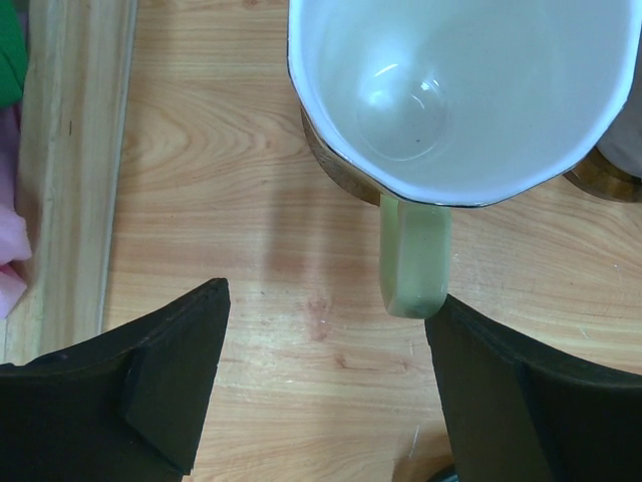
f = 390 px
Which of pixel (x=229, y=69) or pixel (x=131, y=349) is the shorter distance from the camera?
Pixel (x=131, y=349) is closer.
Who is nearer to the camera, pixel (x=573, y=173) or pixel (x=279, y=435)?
pixel (x=573, y=173)
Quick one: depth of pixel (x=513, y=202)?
Roughly 0.212 meters from the viewpoint.
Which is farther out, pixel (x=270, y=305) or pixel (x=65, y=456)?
Pixel (x=270, y=305) is more distant.
